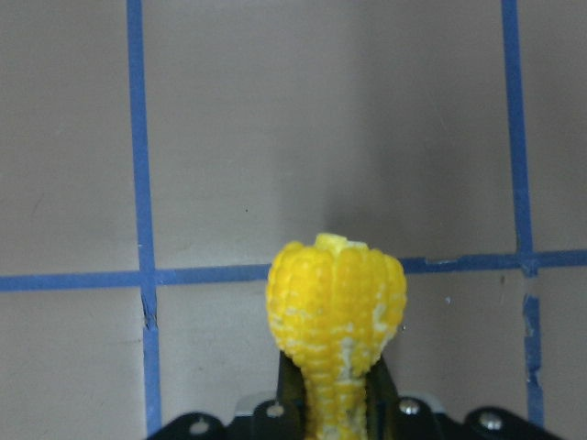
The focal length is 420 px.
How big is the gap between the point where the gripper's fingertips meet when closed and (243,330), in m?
0.12

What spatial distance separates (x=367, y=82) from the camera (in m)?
0.27

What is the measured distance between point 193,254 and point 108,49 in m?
0.15

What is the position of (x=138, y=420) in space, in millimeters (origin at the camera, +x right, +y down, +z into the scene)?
(-103, 130, 274)

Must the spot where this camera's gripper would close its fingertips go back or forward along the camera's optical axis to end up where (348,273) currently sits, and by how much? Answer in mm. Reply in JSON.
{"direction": "back", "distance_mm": 19}

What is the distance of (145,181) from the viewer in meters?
0.28

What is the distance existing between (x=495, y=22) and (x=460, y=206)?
12.1 centimetres

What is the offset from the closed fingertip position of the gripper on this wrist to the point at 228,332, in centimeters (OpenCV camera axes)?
(-5.6, 1.4, 11.3)

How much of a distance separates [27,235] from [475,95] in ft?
1.00

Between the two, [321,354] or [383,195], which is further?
[383,195]

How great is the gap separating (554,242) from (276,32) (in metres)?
0.22

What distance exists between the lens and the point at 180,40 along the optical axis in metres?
0.28

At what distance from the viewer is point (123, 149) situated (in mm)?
278

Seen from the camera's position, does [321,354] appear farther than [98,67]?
No

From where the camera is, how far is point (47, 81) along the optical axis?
280 mm

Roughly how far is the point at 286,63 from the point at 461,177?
0.14m

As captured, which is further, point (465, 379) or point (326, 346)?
point (465, 379)

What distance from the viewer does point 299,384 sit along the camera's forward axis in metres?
0.14

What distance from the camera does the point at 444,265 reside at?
27.0 centimetres

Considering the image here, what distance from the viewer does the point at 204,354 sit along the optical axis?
274mm

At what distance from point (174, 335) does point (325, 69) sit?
0.651ft

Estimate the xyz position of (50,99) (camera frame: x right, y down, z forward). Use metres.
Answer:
(-0.163, -0.079, 0.280)

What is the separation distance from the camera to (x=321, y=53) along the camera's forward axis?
0.903 feet

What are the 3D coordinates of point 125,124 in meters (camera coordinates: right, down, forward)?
(-0.113, -0.062, 0.278)

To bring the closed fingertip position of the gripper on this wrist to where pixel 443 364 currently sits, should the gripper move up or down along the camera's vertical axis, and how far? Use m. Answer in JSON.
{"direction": "down", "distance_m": 0.034}
